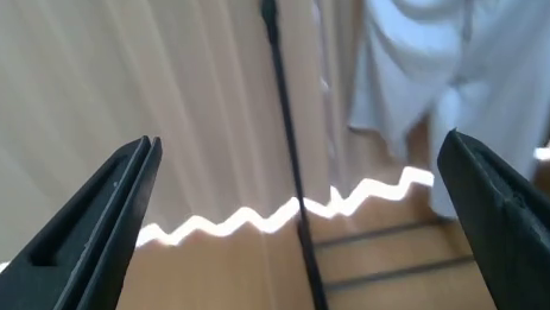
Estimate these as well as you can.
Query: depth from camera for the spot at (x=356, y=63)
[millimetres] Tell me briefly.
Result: The spot at (x=356, y=63) sits 971 millimetres from the camera.
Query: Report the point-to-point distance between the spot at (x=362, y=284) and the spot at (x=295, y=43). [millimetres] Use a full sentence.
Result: Measured point to point, the spot at (x=362, y=284) and the spot at (x=295, y=43) are 653 millimetres apart.
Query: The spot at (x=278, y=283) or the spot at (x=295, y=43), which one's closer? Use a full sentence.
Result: Comparing the spot at (x=295, y=43) with the spot at (x=278, y=283), the nearer to the camera is the spot at (x=295, y=43).
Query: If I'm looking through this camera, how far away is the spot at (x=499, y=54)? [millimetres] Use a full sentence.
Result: The spot at (x=499, y=54) appears at a camera distance of 644 millimetres.
